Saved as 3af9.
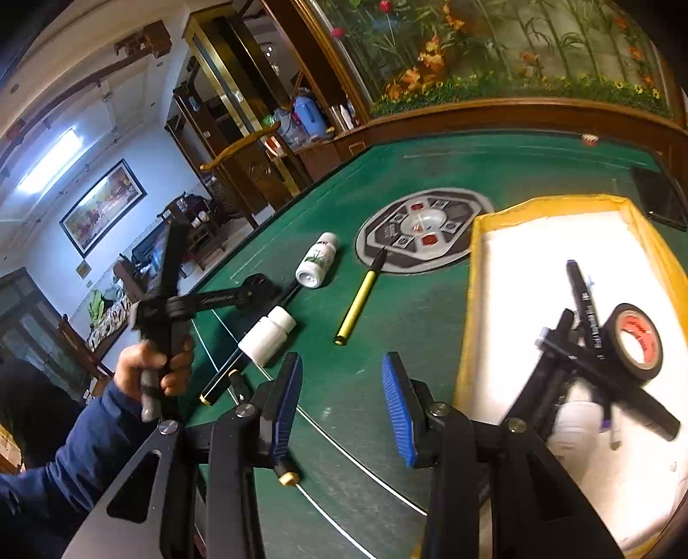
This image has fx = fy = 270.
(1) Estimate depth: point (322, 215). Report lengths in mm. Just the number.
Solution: 489
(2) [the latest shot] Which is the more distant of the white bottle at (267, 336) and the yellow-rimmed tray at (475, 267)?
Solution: white bottle
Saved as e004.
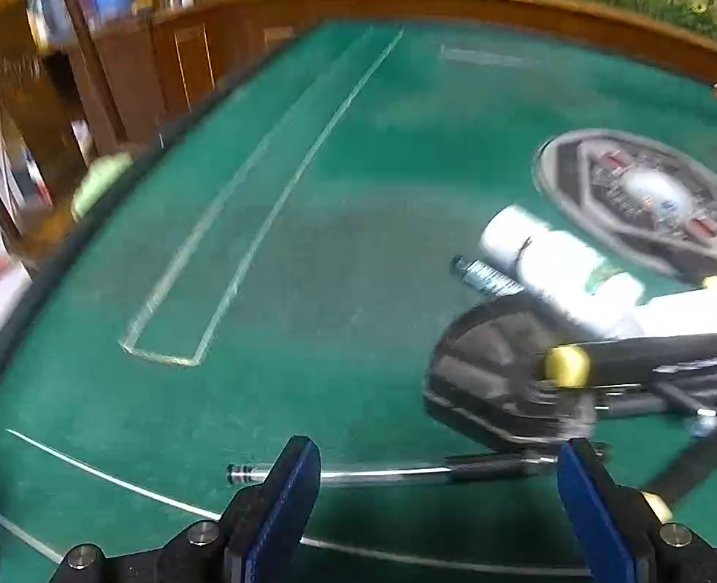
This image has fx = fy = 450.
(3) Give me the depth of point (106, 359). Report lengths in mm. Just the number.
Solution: 198
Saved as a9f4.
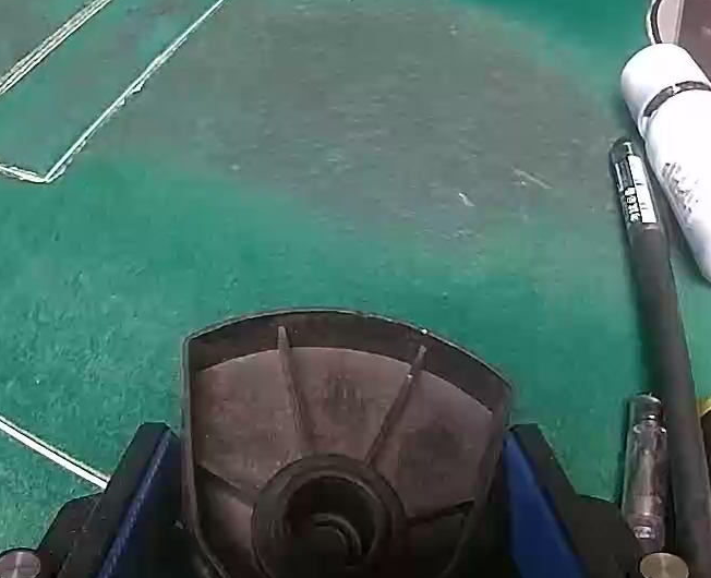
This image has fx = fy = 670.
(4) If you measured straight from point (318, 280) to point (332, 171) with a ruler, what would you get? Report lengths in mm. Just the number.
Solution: 37
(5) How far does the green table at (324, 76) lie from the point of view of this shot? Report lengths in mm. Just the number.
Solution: 207
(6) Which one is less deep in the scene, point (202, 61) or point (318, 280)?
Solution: point (318, 280)
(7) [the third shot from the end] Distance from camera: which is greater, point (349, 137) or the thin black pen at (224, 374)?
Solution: point (349, 137)
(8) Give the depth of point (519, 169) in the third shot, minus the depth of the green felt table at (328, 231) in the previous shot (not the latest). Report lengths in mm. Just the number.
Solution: -57
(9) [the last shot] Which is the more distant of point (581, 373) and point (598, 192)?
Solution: point (598, 192)
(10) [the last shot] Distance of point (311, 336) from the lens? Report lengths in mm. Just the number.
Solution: 120
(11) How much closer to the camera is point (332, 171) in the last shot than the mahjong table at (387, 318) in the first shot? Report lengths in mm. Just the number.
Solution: 56
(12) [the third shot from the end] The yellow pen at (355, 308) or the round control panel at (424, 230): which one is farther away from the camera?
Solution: round control panel
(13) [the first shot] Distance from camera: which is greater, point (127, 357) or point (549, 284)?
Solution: point (127, 357)
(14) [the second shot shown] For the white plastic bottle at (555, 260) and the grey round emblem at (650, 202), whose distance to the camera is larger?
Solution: grey round emblem
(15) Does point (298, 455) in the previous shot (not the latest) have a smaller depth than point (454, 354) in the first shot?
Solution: yep
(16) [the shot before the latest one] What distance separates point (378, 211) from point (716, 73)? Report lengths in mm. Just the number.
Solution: 1354
